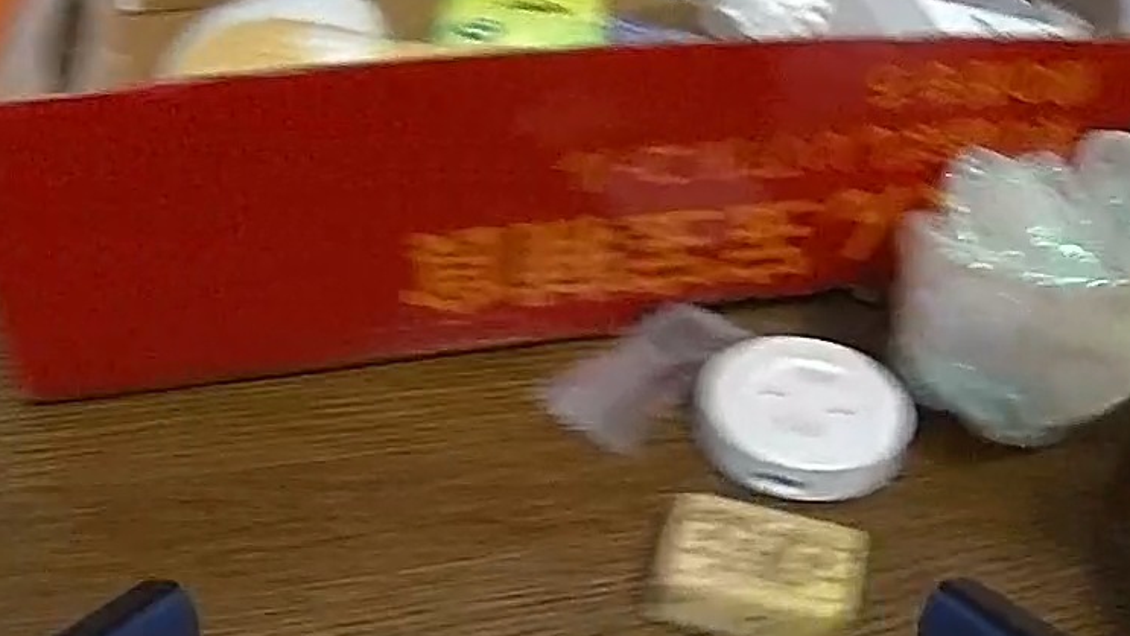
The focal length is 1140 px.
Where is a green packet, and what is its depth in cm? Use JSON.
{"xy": [523, 3], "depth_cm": 34.4}
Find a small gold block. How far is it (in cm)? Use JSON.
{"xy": [758, 572], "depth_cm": 18.4}
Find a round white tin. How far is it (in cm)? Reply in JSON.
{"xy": [803, 420], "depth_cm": 21.7}
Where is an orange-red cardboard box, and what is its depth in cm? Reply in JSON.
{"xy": [326, 235], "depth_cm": 21.6}
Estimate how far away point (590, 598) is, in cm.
19.2
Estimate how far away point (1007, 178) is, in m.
0.209
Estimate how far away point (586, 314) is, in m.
0.245
